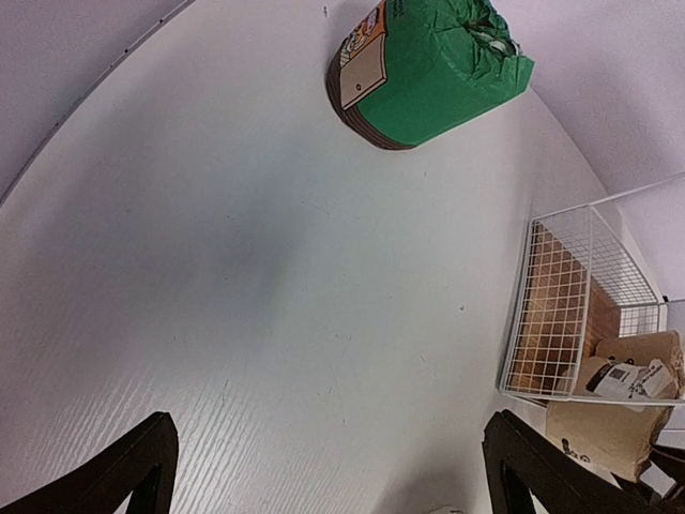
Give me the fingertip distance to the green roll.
about 8.0 inches
